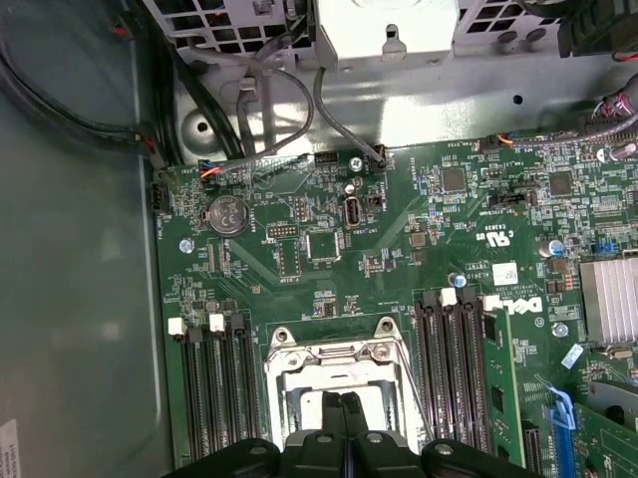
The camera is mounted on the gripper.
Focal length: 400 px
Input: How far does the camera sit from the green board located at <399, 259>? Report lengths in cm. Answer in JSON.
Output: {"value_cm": 21}
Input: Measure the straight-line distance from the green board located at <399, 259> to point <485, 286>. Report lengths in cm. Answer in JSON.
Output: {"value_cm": 5}
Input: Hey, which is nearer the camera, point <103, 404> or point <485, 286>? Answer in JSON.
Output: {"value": "point <103, 404>"}
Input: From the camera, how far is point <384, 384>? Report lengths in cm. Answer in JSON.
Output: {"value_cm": 20}
